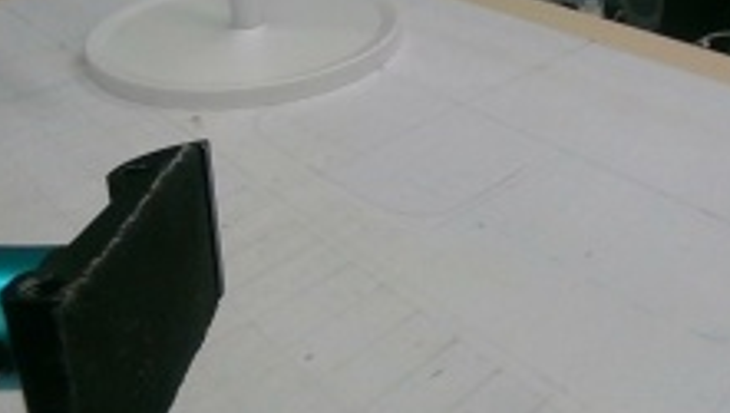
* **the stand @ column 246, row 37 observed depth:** 46.9 centimeters
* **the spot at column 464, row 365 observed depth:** 24.6 centimeters
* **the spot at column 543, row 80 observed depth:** 42.0 centimeters
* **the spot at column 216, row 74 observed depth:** 42.6 centimeters
